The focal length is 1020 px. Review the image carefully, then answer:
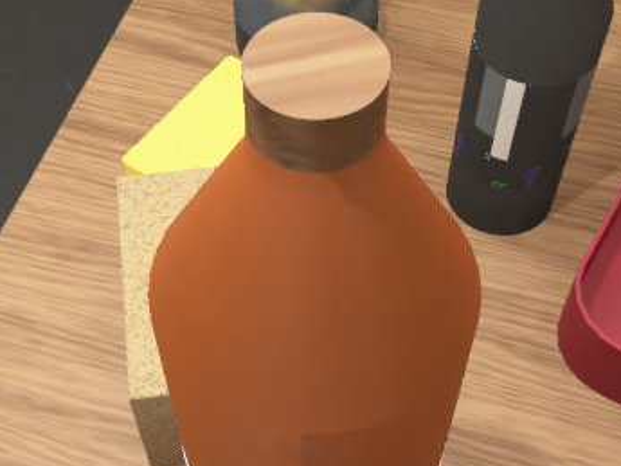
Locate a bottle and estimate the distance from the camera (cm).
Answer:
(314,346), 23.4 cm

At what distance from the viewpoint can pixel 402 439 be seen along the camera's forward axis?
0.262 m

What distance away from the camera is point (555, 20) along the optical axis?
0.451 m

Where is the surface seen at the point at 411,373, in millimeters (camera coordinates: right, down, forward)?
(24, 34, 245)

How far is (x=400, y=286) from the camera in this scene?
23.5cm

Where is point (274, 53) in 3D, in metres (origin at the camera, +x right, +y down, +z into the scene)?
(-0.007, -0.036, 0.209)

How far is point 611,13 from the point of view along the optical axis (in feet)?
1.529

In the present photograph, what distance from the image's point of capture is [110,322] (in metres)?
0.535

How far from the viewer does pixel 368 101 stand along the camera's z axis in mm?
201

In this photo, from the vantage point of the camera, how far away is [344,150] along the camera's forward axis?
0.207 meters

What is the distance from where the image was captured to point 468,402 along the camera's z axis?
0.507 meters
